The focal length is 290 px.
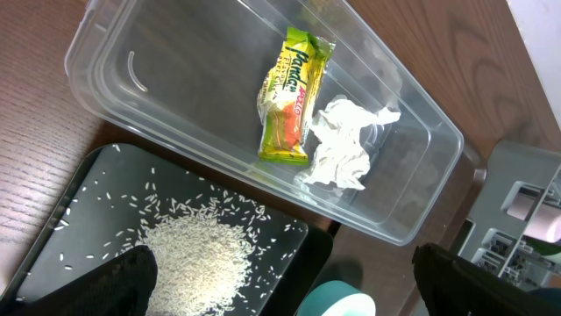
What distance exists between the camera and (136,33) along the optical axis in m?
0.219

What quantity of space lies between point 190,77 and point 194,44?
1.10 inches

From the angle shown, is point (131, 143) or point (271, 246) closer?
point (131, 143)

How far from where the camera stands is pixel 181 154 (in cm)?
26.2

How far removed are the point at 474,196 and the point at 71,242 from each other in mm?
618

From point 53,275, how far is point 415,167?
36.1 cm

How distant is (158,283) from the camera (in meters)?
0.284

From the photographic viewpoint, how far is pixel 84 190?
0.753ft

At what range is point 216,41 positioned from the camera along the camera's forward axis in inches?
9.88

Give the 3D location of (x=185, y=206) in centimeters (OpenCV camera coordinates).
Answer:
(-9.5, 4.7, 27.6)

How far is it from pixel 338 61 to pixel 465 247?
0.445m

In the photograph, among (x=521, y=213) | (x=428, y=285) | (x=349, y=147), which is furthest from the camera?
(x=521, y=213)

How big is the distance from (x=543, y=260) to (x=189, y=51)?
793 mm

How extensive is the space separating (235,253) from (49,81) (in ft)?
0.758

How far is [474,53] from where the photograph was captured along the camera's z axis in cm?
43.6

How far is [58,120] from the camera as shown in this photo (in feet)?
0.699

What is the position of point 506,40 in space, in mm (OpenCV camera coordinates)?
(371, -196, 468)

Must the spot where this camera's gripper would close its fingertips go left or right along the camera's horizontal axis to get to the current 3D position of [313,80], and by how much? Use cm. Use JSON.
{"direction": "right", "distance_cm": 2.8}

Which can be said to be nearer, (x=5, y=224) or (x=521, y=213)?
(x=5, y=224)

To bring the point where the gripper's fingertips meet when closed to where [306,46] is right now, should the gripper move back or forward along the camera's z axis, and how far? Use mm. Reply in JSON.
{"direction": "forward", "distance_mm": 143}

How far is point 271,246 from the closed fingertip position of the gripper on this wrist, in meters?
0.258

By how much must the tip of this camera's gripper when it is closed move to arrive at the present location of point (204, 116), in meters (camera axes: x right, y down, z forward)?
(-0.071, -0.073, 0.167)

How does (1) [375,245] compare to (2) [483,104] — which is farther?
(2) [483,104]

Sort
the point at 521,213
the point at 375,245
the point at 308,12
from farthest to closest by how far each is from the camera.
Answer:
the point at 521,213 → the point at 375,245 → the point at 308,12

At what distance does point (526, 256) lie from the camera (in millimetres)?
557

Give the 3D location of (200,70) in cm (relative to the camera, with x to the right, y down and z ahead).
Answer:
(-7.3, -7.8, 25.1)

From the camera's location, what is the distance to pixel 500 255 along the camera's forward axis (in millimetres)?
484
